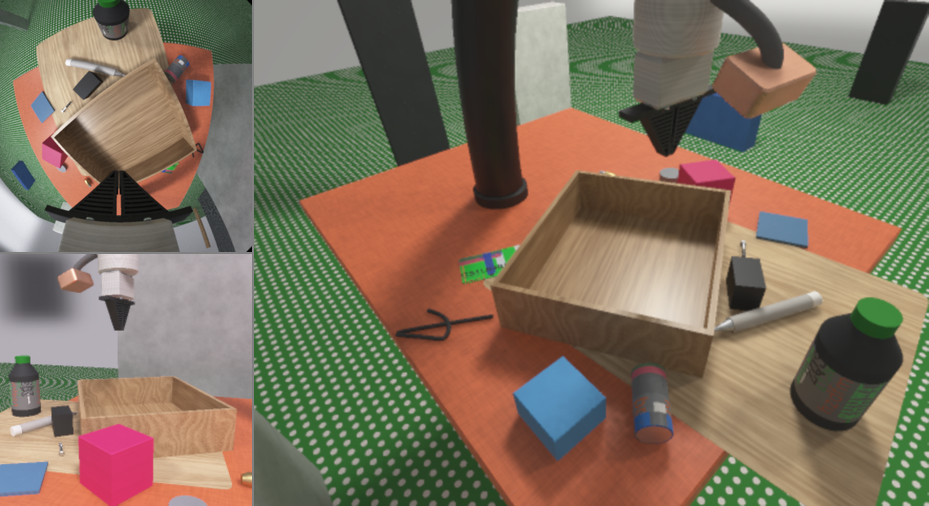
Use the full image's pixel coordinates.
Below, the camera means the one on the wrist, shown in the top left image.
Query: Along the tool's pointing axis, how far past the tip is the block at (88,85)? Roughly is fine. Say it as you would aloud.
Result: fourteen centimetres
Query: Along the tool's pointing axis, how far past the tip is the battery? Roughly is fine. Say it as you would aloud.
Result: fourteen centimetres
Query: Along the tool's pointing axis, how far past the tip is the cube at (53,152)? Roughly is fine. Say it as you would aloud.
Result: twelve centimetres
Query: Along the tool's pointing axis, how far past the tip is the bottle? Roughly is fine. Say it as you would aloud.
Result: eight centimetres
Query: Along the tool's pointing axis, how far past the tip is the marker? Roughly is fine. Say it as you would aloud.
Result: sixteen centimetres
